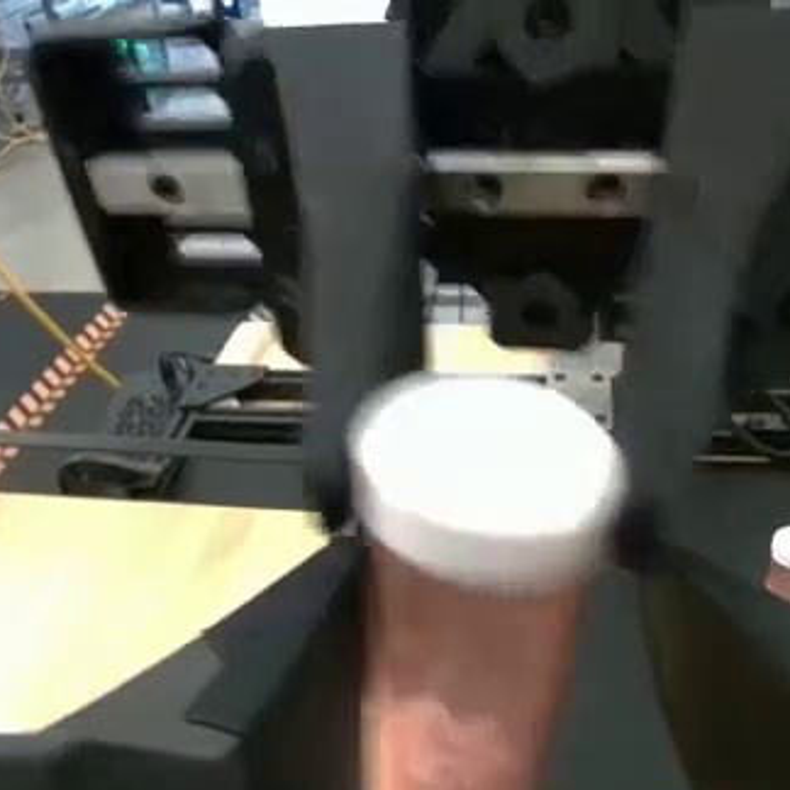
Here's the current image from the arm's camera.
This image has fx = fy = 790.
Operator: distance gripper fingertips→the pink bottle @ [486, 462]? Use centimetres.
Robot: Distance is 2.8 centimetres.
